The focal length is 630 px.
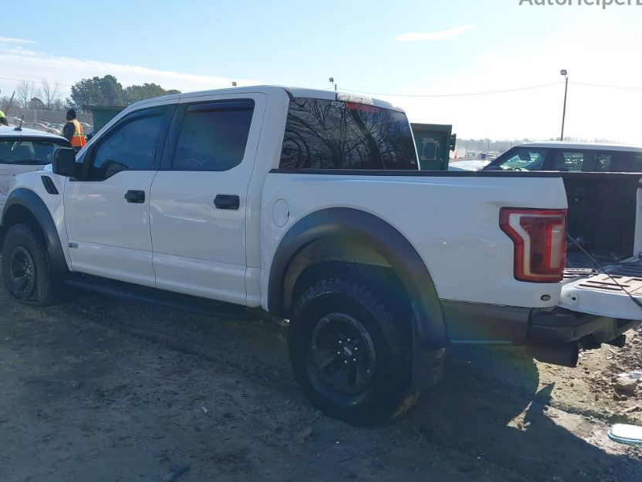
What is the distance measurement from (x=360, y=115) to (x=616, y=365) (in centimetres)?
291

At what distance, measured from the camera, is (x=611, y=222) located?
14.8 ft

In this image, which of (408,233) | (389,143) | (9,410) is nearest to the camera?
(408,233)

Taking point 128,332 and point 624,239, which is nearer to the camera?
point 624,239

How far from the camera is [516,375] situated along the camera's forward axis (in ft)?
15.7

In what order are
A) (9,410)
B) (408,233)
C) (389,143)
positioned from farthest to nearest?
1. (389,143)
2. (9,410)
3. (408,233)

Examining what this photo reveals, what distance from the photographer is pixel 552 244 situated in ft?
10.0

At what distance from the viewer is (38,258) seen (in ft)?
19.9

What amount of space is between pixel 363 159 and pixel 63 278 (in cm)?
316

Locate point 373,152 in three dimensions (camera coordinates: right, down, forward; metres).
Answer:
(0.41, -0.70, 4.95)

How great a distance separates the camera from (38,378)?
4.61 m

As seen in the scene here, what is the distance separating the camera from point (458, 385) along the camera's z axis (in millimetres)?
4584

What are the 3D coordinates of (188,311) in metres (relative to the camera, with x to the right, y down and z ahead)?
(-0.99, 0.53, 4.75)

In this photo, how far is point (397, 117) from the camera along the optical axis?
5.27 metres

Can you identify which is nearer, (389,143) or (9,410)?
(9,410)

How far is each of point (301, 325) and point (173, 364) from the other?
1467 millimetres

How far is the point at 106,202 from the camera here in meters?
5.28

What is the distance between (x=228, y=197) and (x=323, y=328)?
3.74 feet

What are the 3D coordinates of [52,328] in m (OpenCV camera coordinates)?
(-2.41, 0.79, 5.75)

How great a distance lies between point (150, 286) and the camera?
5.09 m

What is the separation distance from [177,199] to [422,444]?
2.43 meters

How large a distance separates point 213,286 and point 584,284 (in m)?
2.50
